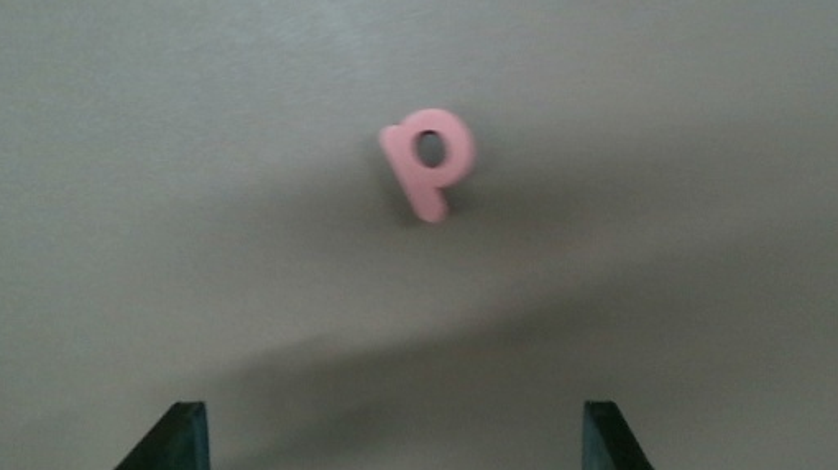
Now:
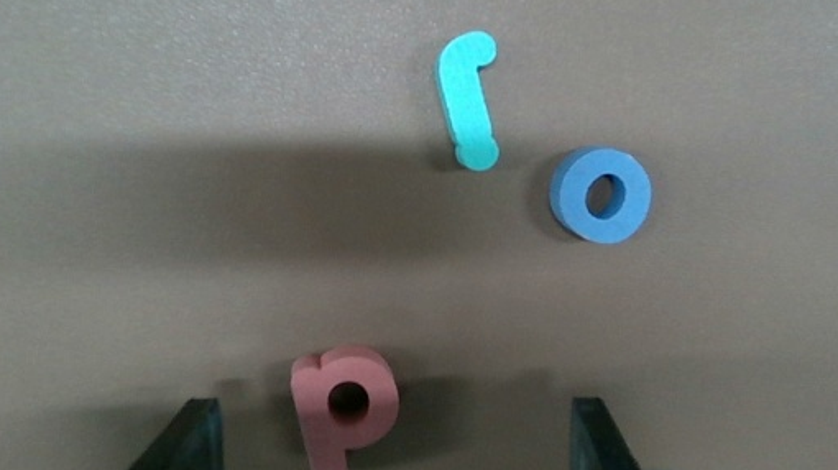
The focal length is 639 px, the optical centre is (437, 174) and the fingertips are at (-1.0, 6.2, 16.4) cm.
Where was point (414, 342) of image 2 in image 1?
[473, 97]
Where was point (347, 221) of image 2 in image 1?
[390, 7]
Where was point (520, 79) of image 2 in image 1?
out of view
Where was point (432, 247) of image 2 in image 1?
[464, 11]
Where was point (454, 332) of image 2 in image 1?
[503, 81]
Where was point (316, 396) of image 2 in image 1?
[403, 146]
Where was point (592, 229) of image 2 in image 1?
out of view
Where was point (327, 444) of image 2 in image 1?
[423, 186]
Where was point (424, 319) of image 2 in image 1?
[476, 74]
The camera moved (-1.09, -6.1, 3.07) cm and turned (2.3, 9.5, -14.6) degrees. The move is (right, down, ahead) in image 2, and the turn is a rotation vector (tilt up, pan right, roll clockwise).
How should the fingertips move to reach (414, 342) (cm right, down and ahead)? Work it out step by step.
In image 1: (473, 97)
Lens distortion: small
With the camera's turn undone = (473, 97) rotated by (-2.3, -9.5, 14.6) degrees = (383, 121)
Shift in y = 121 - 342 = -221 px
Pixels from centre = 121 - 174 = -53 px
Depth = (focal length * move down - pixels from centre * move ahead) / shift = (639 * (-6.1) - (-53) * 3.07) / (-221) = (-3897.9 - (-162.71)) / (-221) = -3735.19 / (-221) = 16.9 cm
Right of the camera = (x - centre x) * depth / focal length = (414 - 437) * 16.9 / 639 = -0.6 cm
Down from the camera = (y - centre y) * depth / focal length = (342 - 174) * 16.9 / 639 = 4.4 cm
From the fingertips = (right, down, depth) - fingertips = (-0.6, 4.4, 16.9) - (-1.0, 6.2, 16.4) = (0.4, -1.8, 0.5) cm
Between the fingers? maybe
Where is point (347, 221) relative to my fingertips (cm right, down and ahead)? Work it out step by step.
In image 1: (390, 7)
Lens distortion: small
With the camera's turn undone = (390, 7) rotated by (-2.3, -9.5, 14.6) degrees = (325, 11)
Shift in y = 11 - 221 = -210 px
Pixels from centre = 11 - 174 = -163 px
Depth = (focal length * move down - pixels from centre * move ahead) / shift = (639 * (-6.1) - (-163) * 3.07) / (-210) = (-3897.9 - (-500.41)) / (-210) = -3397.49 / (-210) = 16.2 cm
Right of the camera = (x - centre x) * depth / focal length = (347 - 437) * 16.2 / 639 = -2.3 cm
Down from the camera = (y - centre y) * depth / focal length = (221 - 174) * 16.2 / 639 = 1.2 cm
From the fingertips = (right, down, depth) - fingertips = (-2.3, 1.2, 16.2) - (-1.0, 6.2, 16.4) = (-1.3, -5.0, -0.2) cm
Between the fingers? no
